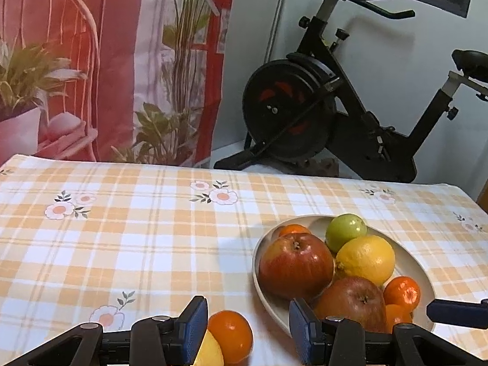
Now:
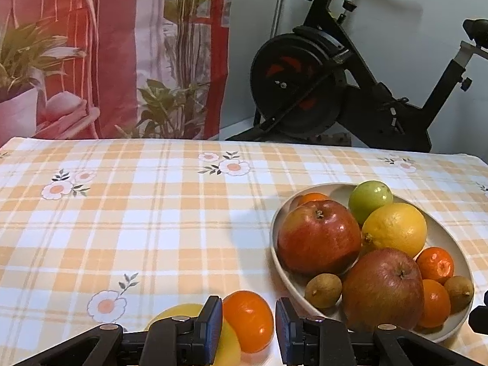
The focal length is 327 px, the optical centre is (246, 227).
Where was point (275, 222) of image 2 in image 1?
[258, 250]
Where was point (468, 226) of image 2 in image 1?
[441, 254]
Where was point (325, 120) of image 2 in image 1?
[314, 145]
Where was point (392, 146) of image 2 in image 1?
[376, 175]
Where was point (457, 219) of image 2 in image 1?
[431, 248]
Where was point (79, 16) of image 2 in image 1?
[83, 39]
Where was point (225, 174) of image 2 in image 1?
[215, 202]
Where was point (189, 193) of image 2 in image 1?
[181, 220]
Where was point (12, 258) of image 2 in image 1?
[18, 272]
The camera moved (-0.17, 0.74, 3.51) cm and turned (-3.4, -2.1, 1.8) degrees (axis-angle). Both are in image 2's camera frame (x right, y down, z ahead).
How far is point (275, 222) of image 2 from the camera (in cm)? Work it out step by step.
In image 1: (258, 250)
Lens distortion: small
With the camera's turn undone = (258, 250) rotated by (3.4, 2.1, -1.8) degrees = (270, 230)
Parallax in y = 230 - 222 = 8 px, too small to triangulate
Estimated depth ≈ 27.6 cm
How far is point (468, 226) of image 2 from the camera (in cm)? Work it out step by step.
In image 1: (441, 254)
Lens distortion: too large to triangulate
Estimated depth ≈ 35.2 cm
